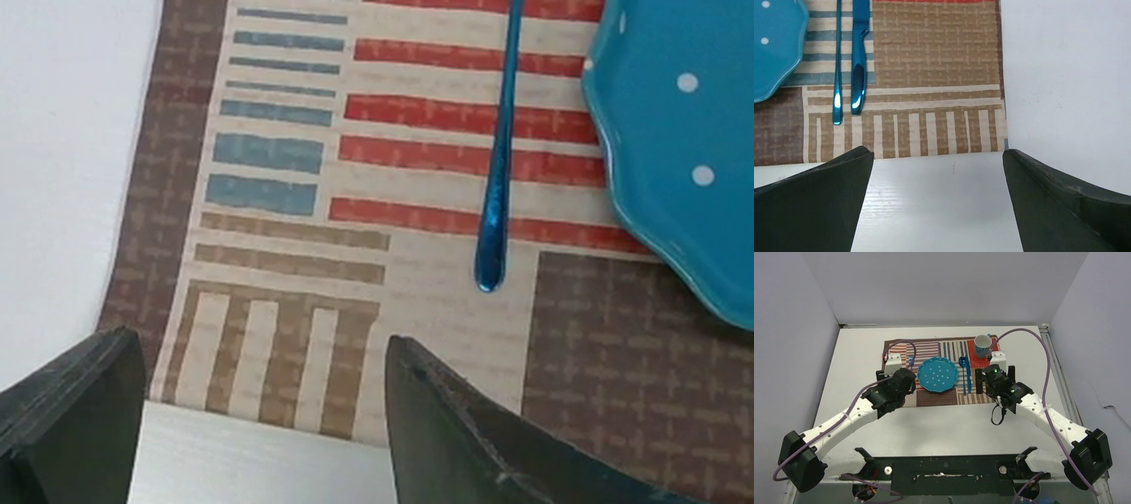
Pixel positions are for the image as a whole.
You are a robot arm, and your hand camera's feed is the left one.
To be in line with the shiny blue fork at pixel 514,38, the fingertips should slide 10 centimeters to the right.
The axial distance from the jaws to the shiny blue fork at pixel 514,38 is 18 centimeters.
